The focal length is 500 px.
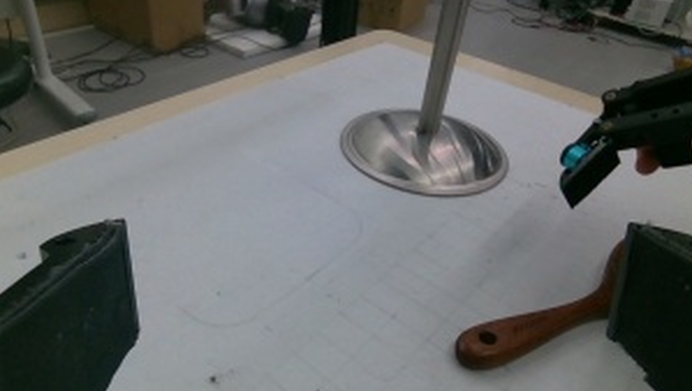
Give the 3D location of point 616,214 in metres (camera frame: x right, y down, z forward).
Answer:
(0.213, 0.015, 0.405)

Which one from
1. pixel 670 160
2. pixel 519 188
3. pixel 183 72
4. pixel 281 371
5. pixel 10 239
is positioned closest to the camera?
pixel 281 371

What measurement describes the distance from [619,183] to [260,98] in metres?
0.34

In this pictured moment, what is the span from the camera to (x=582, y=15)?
3.31 metres

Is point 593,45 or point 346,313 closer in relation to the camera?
point 346,313

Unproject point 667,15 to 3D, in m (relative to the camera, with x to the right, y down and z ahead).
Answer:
(1.876, -1.054, 3.053)

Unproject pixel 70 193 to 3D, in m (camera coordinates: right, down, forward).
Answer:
(-0.202, -0.002, 0.358)

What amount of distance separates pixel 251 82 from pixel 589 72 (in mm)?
2491

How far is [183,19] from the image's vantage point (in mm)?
2321

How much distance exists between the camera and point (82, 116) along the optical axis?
162.7 centimetres

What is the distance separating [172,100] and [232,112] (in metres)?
0.07

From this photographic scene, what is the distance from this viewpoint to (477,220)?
1.241ft

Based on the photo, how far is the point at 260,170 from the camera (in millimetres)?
406

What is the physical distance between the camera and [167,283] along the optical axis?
296 mm

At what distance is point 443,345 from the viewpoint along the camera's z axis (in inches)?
10.98

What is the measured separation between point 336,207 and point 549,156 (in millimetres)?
221

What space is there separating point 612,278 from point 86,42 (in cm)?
253.7

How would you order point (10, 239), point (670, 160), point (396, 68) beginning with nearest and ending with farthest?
point (670, 160), point (10, 239), point (396, 68)

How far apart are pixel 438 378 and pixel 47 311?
0.757 feet

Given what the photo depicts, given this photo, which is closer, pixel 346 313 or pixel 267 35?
pixel 346 313

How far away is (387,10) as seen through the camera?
8.961ft

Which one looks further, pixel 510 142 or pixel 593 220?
pixel 510 142

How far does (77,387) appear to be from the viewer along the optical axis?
7.1 centimetres
